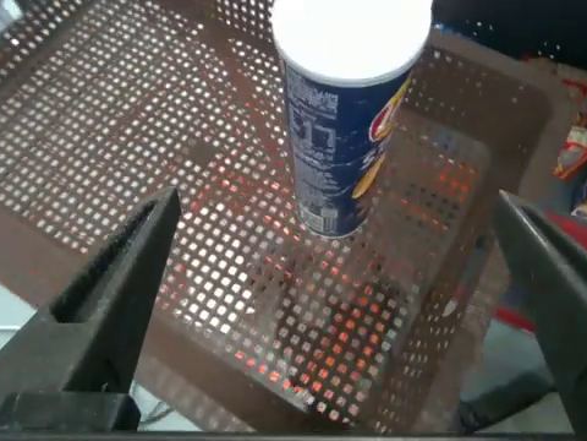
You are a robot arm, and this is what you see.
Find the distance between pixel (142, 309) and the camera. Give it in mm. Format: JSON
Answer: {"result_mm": 100}
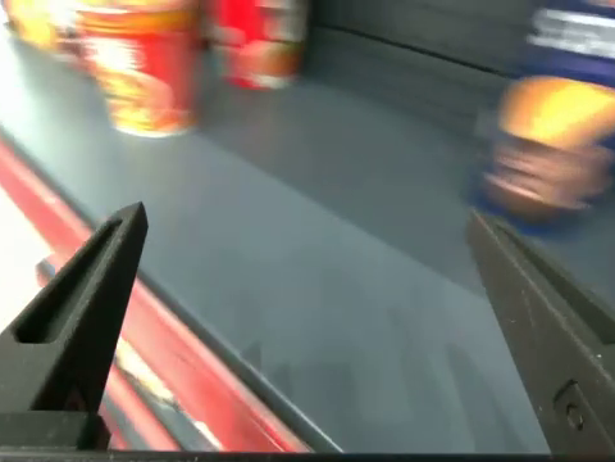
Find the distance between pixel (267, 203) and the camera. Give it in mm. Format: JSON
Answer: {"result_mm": 308}
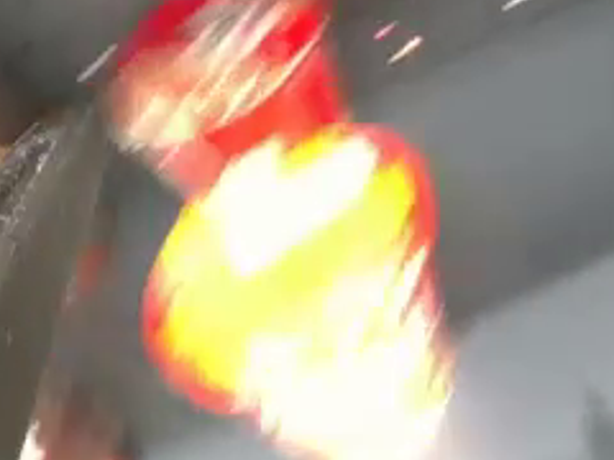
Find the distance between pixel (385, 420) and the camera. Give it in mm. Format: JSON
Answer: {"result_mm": 312}
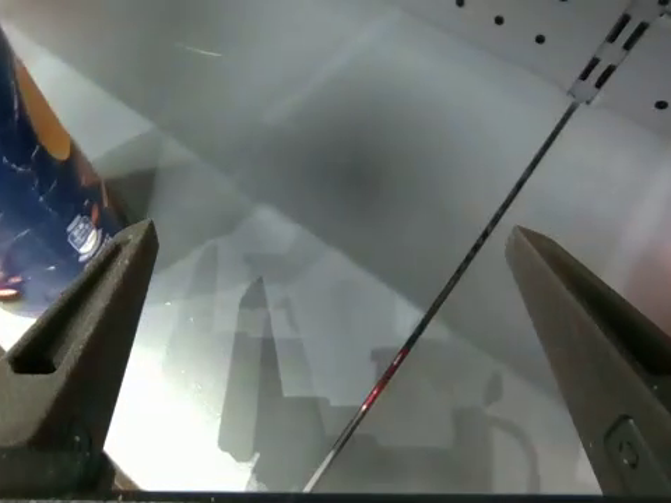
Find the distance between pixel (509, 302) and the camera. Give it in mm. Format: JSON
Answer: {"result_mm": 221}
